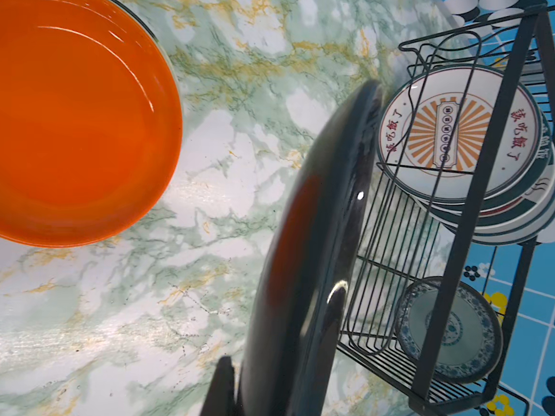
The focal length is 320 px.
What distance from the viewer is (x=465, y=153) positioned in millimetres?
451

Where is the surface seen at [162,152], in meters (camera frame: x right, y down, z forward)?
(-0.092, -0.041, 0.244)

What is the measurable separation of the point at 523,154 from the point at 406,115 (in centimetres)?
14.1

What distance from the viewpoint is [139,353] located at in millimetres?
281

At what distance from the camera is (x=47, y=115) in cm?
19.4

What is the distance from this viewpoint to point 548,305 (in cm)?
72.3

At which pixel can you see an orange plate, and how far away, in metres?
[40,113], 0.192 metres

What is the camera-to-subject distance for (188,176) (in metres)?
0.284

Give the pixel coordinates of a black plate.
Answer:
(318, 246)

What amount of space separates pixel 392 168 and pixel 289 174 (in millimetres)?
177

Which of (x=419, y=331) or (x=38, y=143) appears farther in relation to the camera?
(x=419, y=331)

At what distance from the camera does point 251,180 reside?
0.337 meters

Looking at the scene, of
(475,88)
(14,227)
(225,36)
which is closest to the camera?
(14,227)

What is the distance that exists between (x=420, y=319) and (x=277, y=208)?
0.381 meters

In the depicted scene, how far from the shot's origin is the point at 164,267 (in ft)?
0.929

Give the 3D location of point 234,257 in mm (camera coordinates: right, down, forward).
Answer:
(-47, 48, 339)

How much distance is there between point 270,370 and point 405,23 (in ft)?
1.786

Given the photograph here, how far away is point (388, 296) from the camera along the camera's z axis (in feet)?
1.986

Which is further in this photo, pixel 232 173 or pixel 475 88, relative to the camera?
pixel 475 88
